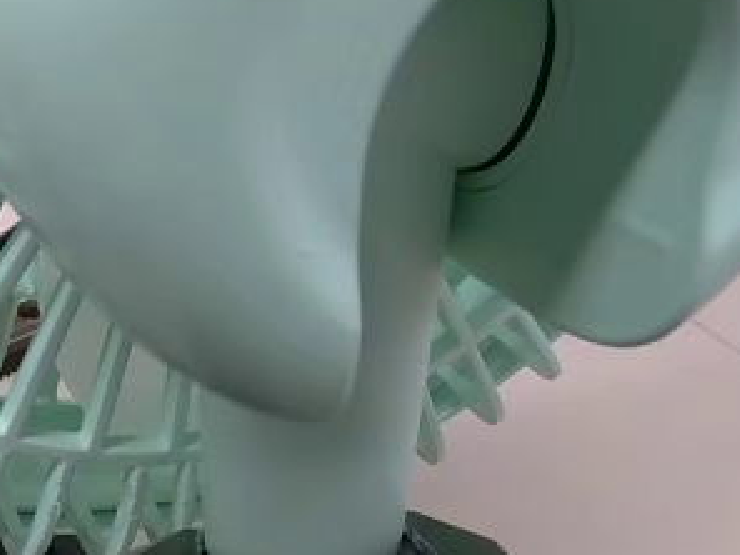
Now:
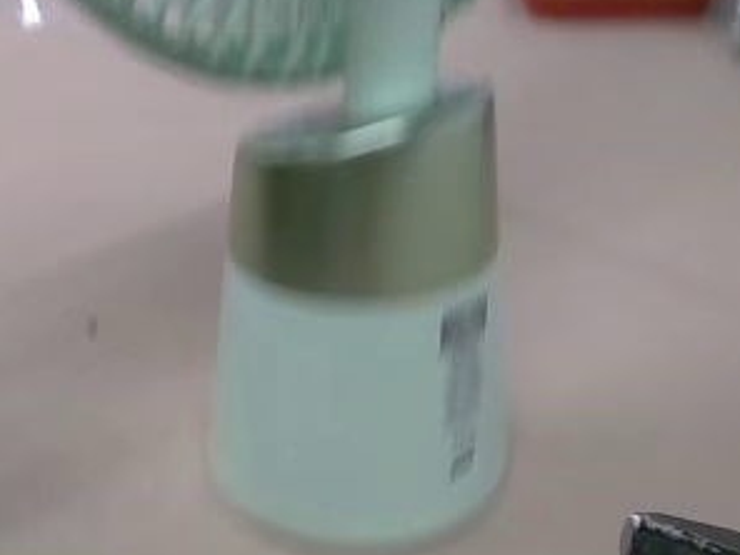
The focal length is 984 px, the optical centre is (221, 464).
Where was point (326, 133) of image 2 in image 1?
moved
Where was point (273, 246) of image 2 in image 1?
moved
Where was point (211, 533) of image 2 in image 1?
out of view
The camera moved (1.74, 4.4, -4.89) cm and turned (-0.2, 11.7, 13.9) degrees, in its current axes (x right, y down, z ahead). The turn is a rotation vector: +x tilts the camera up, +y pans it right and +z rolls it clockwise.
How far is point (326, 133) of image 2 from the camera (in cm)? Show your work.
In image 1: it moved, so can't triangulate
Depth by eye ≈ 20.7 cm
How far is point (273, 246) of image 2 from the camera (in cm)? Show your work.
In image 1: it moved, so can't triangulate
Depth by eye ≈ 22.2 cm
